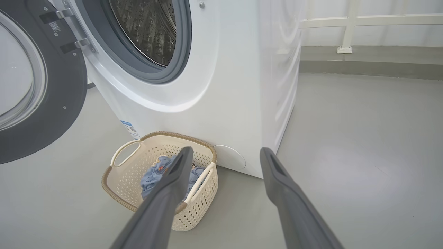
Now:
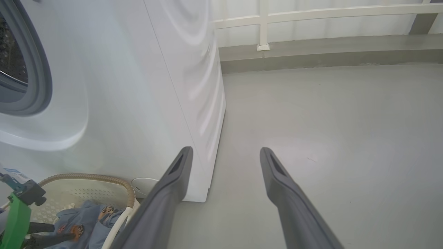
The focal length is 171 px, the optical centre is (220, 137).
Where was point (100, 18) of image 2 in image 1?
[244, 24]
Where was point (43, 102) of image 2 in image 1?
[173, 76]
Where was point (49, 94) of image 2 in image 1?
[180, 71]
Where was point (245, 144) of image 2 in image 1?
[309, 141]
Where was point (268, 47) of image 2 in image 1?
[350, 50]
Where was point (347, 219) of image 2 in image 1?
[404, 230]
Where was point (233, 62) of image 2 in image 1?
[309, 62]
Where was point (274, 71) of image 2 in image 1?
[353, 75]
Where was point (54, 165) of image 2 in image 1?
[161, 124]
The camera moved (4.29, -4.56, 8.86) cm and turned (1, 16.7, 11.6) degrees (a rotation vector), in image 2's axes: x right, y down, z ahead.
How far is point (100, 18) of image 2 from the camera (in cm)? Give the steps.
In image 1: (244, 24)
Lens distortion: too large to triangulate
Depth ≈ 15.4 cm
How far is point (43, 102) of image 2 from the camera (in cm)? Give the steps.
In image 1: (173, 76)
Lens distortion: too large to triangulate
Depth ≈ 27.1 cm
